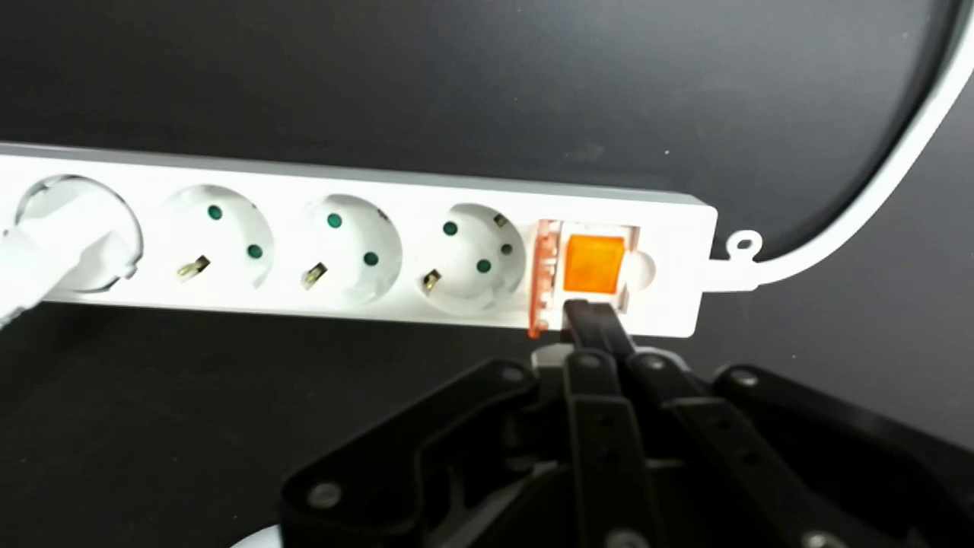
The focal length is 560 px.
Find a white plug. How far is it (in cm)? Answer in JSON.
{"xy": [72, 242], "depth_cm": 16.9}
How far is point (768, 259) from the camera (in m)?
0.239
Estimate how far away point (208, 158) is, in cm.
20.0
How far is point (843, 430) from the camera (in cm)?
10.3
